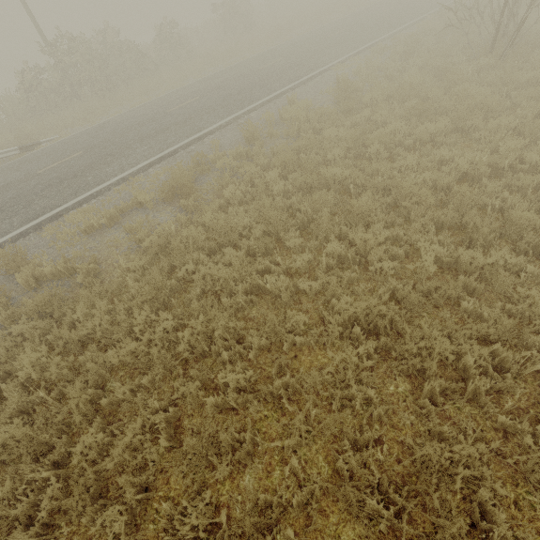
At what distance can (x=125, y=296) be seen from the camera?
5885 millimetres

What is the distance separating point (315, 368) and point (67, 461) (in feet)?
11.8

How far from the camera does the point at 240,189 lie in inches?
304

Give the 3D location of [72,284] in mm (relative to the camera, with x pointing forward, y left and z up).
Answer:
(6419, 4302, -305)

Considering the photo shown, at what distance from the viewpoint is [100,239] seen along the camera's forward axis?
740 cm

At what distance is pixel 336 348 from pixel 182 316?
2.51 m

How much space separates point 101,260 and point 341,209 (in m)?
5.60

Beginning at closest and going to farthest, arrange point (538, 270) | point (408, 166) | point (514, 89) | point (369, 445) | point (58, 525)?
point (369, 445)
point (58, 525)
point (538, 270)
point (408, 166)
point (514, 89)

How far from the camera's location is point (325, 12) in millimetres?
25517

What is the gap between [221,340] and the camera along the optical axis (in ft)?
15.0

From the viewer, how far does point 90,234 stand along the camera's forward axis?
25.1ft

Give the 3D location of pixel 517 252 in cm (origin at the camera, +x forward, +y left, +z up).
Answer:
(507, -407, 30)

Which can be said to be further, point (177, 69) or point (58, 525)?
point (177, 69)

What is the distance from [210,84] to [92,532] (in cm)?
1747

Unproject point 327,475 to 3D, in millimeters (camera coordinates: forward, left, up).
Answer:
(3333, -625, -2258)

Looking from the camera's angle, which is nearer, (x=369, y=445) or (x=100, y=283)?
(x=369, y=445)

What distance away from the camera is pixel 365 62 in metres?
13.6

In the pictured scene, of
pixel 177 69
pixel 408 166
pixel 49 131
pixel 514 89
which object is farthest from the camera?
pixel 177 69

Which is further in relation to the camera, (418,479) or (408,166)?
(408,166)

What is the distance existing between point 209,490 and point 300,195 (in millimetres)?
5593

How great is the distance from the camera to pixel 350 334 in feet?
14.6

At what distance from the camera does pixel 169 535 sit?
3.19 meters
